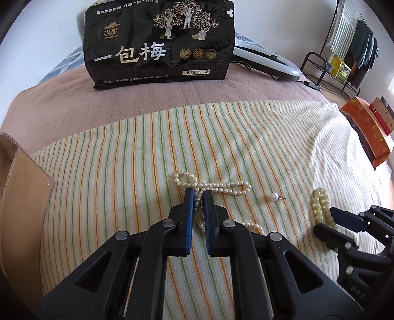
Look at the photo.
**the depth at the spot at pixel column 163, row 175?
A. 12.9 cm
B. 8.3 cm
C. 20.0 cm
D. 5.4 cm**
A

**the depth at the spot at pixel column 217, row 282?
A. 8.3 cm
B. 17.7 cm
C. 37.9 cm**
A

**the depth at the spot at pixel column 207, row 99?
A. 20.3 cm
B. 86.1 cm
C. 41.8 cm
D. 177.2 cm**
A

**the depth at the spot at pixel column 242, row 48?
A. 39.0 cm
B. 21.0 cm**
A

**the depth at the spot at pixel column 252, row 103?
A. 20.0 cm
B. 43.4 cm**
A

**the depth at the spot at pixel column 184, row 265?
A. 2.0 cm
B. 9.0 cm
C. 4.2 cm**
B

